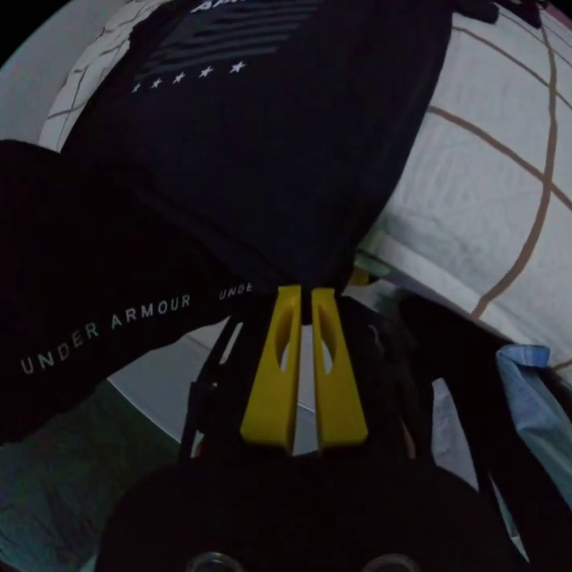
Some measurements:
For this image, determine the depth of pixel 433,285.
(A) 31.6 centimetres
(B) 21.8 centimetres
(A)
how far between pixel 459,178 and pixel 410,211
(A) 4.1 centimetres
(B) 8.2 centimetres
(B)
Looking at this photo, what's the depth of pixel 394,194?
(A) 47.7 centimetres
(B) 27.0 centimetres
(B)
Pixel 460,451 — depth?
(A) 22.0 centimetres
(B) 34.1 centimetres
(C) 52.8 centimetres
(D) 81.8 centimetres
(A)
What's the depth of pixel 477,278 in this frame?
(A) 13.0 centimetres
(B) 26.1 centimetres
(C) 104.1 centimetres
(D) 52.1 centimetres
(B)
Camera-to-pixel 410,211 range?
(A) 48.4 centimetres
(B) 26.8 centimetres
(B)
